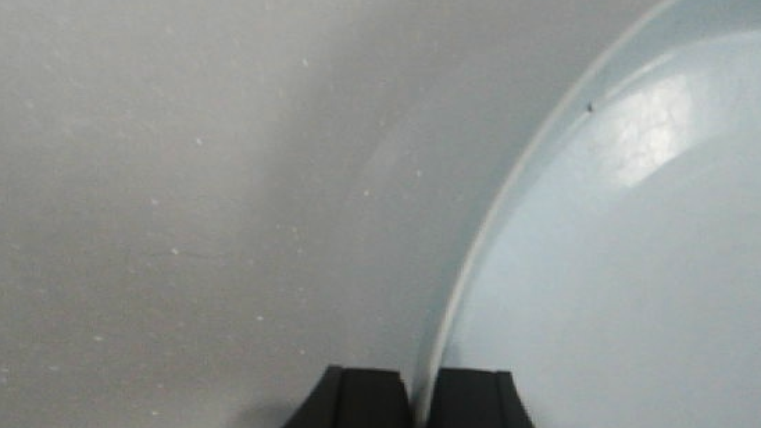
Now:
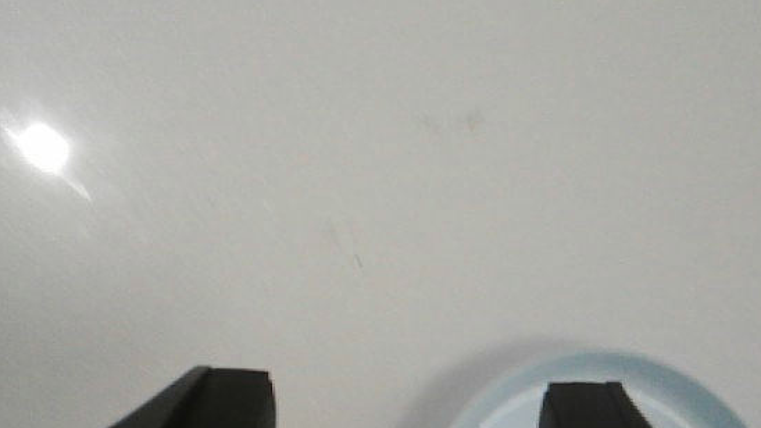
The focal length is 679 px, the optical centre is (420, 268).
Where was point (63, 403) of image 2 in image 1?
out of view
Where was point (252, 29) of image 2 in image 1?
out of view
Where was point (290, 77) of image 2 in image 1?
out of view
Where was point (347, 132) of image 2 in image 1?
out of view
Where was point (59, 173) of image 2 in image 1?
out of view
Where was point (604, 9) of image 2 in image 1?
out of view
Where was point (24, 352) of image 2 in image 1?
out of view
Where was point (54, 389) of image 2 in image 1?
out of view
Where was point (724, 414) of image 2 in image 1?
out of view
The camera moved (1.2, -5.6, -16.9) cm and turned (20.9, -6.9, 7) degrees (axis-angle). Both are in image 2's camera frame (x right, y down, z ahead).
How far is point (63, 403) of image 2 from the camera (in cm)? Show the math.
Match in image 1: out of view, so can't triangulate
Estimated depth ≈ 28.9 cm
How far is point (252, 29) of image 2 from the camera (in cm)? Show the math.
Match in image 1: out of view, so can't triangulate
Estimated depth ≈ 34.0 cm
